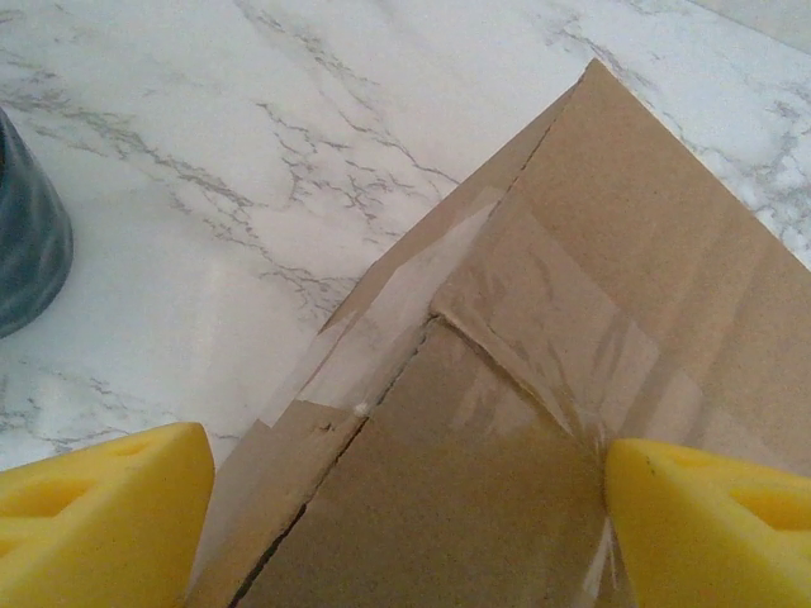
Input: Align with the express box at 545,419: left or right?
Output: Right, that's it.
